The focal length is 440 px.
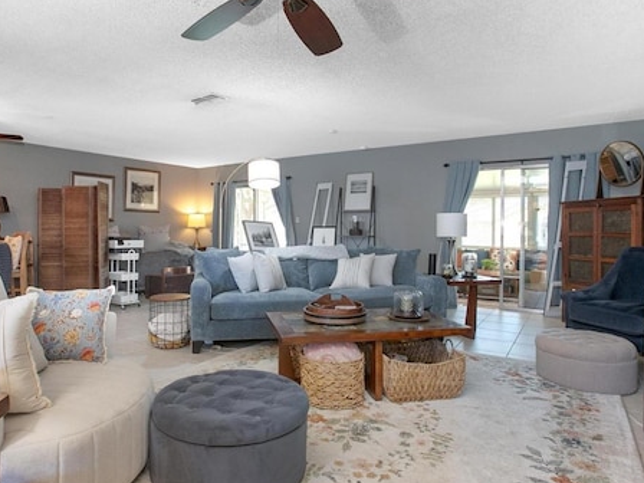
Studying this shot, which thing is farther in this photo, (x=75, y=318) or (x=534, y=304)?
(x=534, y=304)

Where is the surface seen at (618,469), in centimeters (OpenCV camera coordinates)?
(134, 104, 214)

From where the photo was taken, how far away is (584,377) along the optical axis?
3082 millimetres

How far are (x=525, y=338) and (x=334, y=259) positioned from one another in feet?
6.75

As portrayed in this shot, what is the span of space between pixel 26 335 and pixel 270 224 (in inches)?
159

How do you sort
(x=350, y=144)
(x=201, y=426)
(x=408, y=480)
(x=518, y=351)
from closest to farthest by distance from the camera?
(x=201, y=426) < (x=408, y=480) < (x=518, y=351) < (x=350, y=144)

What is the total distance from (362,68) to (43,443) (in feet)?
10.1

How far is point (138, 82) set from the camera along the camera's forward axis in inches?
142

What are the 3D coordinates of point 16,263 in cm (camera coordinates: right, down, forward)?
(-361, 26, 486)

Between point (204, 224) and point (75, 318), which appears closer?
point (75, 318)

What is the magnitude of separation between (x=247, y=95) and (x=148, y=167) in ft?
15.2

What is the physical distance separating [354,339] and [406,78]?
221 centimetres

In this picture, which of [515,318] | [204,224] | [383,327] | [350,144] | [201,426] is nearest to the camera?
[201,426]

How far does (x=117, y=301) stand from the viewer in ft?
19.4

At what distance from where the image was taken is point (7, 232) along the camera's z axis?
19.7 ft

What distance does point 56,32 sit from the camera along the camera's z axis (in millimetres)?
2626

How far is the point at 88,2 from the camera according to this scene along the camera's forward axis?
2.30m

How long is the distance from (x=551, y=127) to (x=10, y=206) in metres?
7.41

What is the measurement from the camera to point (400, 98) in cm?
422

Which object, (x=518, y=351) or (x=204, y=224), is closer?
(x=518, y=351)

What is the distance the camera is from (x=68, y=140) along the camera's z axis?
19.5 feet

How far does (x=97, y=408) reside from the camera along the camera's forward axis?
1.64 meters

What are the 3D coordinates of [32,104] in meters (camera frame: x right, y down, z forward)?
(-2.92, -1.39, 4.13)
